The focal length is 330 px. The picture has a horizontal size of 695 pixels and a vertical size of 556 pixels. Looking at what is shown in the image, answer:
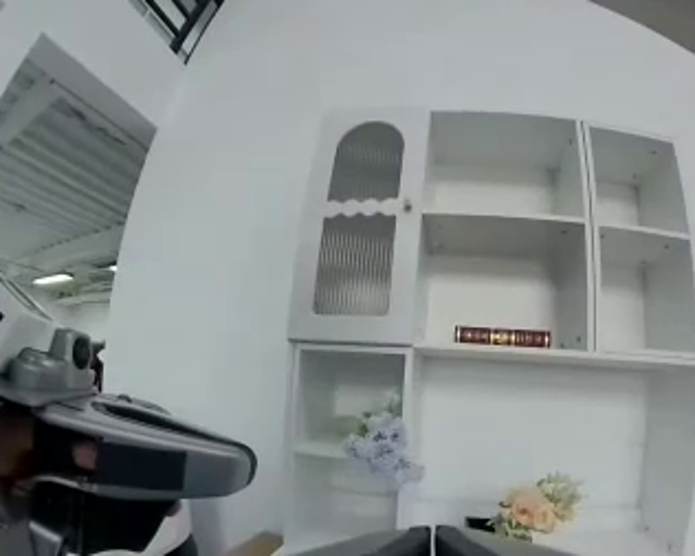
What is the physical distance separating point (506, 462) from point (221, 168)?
150.7cm

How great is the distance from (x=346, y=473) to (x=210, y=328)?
2.281 feet

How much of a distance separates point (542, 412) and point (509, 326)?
268mm

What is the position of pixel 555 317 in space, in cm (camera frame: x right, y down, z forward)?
(58.4, 9.0, 82.4)

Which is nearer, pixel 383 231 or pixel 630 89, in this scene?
pixel 383 231

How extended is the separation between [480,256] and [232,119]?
1.226 meters

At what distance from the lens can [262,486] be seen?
3.130 ft

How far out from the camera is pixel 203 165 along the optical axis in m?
1.464

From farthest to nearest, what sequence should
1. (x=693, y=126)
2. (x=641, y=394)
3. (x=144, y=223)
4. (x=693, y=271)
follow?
(x=144, y=223) → (x=693, y=126) → (x=641, y=394) → (x=693, y=271)

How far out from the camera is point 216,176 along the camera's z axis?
1406 millimetres

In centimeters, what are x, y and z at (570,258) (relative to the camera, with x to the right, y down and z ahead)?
(55.8, -7.7, 74.1)

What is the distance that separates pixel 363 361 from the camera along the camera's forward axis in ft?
3.149

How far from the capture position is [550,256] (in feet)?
2.835

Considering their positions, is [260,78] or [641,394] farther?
[260,78]

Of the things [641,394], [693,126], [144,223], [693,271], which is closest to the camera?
[693,271]

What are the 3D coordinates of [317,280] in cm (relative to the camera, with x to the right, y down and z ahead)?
(-7.1, 0.4, 81.8)

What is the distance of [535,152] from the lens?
0.910m

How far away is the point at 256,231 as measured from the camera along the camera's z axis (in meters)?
1.240

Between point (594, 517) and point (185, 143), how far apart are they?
2.159 m

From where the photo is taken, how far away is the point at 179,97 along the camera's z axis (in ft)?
5.744

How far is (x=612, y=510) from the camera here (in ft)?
1.915

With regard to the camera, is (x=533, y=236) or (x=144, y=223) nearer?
(x=533, y=236)

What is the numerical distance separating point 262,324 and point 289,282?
0.530 ft
